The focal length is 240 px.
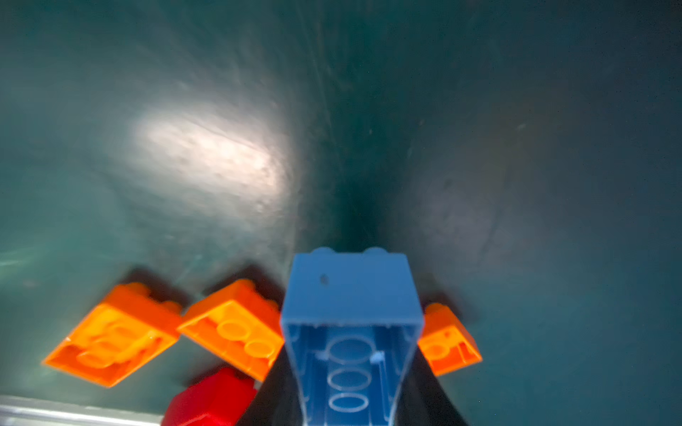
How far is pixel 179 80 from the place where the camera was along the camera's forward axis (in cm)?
6.8

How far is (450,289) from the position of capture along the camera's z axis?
0.11 metres

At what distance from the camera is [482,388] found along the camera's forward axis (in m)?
0.17

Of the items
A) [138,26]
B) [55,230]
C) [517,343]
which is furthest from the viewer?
[517,343]

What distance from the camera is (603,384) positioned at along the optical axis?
16.7 cm

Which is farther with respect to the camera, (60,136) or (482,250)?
(482,250)

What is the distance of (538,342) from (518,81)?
0.14 meters

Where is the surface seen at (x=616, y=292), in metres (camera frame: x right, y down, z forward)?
(0.136, 0.041, 0.117)

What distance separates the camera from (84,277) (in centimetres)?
10.6

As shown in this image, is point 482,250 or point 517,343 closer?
point 482,250

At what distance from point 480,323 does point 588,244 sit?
0.06m

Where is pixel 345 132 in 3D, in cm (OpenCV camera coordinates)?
(0.2, -2.1, 7.6)

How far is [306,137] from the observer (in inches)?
3.01

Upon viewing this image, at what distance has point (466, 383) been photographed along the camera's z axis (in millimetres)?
161

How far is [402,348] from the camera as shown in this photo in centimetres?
6.7

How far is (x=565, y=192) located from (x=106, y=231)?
0.579 feet

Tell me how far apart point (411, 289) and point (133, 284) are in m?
0.12

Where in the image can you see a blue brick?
(351, 294)
